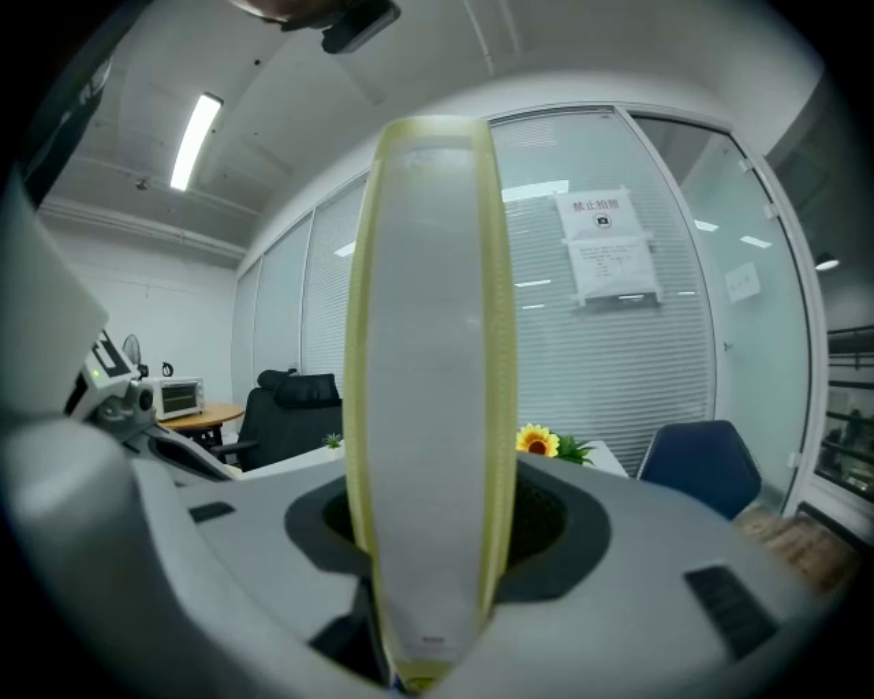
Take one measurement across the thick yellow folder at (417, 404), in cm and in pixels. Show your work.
Real size: about 5.4 cm
Edges: (344, 404), (515, 404)
Size in pixels = 515 - 344 = 171 px
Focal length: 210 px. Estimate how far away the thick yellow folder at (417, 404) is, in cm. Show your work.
Depth = focal length * real size / size in pixels = 210 * 5.4 / 171 = 6.6 cm
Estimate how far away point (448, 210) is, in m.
0.065
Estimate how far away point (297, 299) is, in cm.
138.0
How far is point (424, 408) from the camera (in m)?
0.061
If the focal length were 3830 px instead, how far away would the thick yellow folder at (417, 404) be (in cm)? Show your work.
Depth = focal length * real size / size in pixels = 3830 * 5.4 / 171 = 120.9 cm
